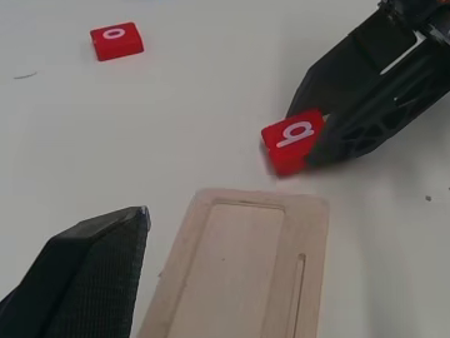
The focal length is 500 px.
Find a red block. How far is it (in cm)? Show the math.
Location: (119, 40)
Opposite edges: (94, 46), (139, 36)
Size in pixels = √((139 − 94)² + (46 − 36)²) = 46 px
Real size ≈ 3.0 cm
Distance = focal length × real size ÷ size in pixels = 500 × 3.0 ÷ 46 = 32.6 cm
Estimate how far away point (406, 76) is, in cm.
20.7
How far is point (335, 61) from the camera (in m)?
0.241
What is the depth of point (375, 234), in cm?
22.0
